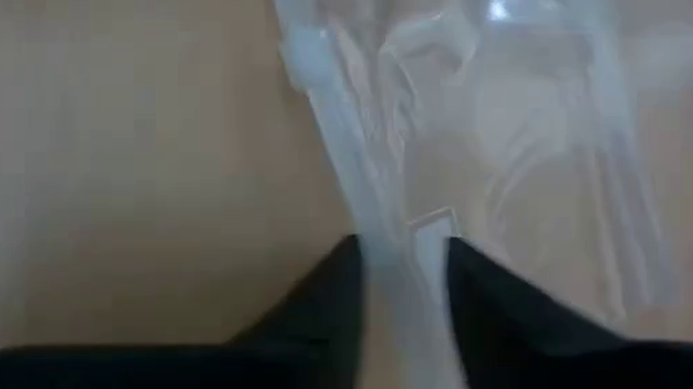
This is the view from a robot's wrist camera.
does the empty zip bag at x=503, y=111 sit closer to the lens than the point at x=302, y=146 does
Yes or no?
No.
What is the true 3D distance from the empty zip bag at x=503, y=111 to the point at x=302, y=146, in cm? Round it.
8 centimeters.
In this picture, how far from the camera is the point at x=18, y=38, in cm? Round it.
9 centimeters.
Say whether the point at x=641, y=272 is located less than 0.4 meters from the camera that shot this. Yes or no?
Yes.
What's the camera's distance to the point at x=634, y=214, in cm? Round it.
18 centimeters.
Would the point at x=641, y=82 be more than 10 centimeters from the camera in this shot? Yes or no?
Yes.
